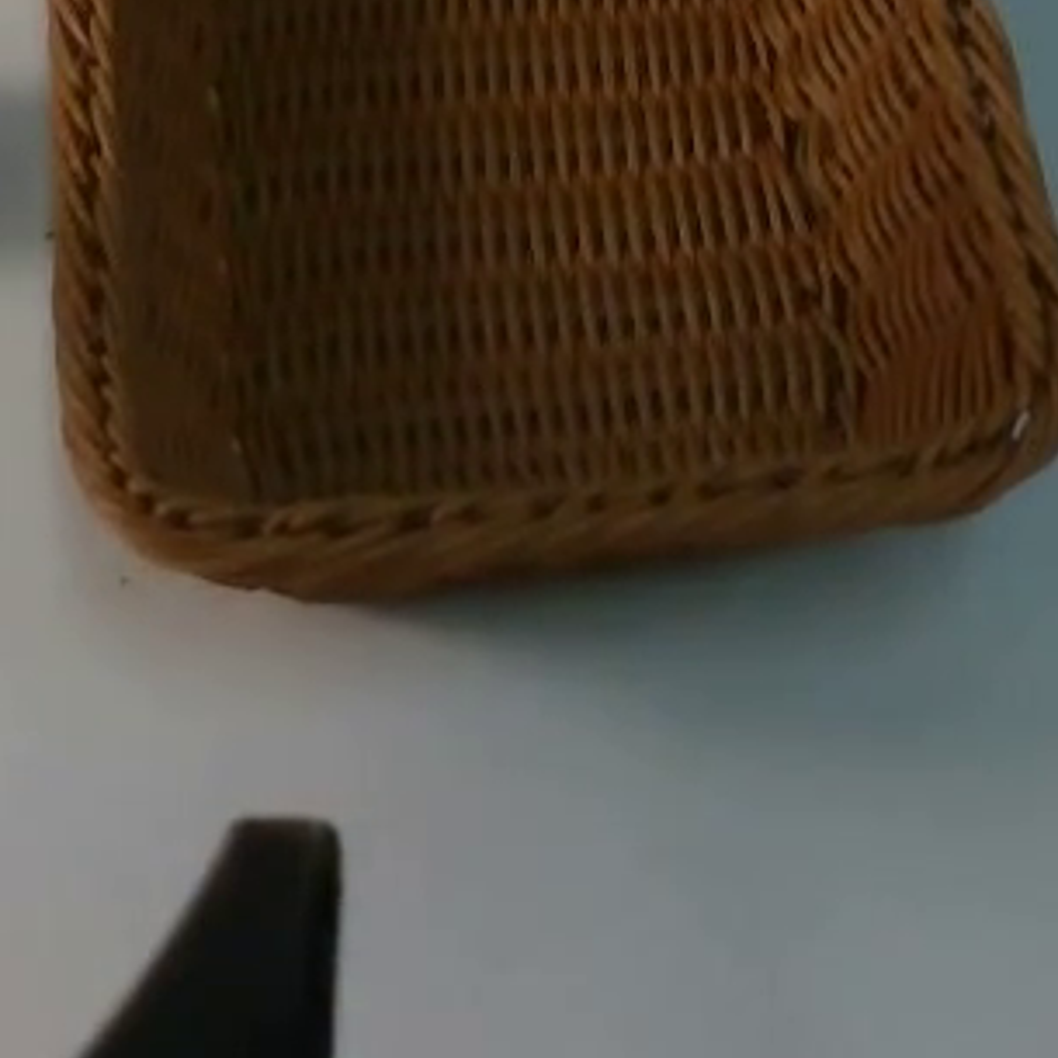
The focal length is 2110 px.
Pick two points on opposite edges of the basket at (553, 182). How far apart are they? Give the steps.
Real size ≈ 20.0 cm
Edge pixels: (56, 62), (999, 33)
Size in pixels = √((999 − 56)² + (62 − 33)²) = 943 px
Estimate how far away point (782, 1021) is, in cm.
41.2
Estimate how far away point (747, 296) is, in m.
0.492
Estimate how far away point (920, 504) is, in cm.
39.8
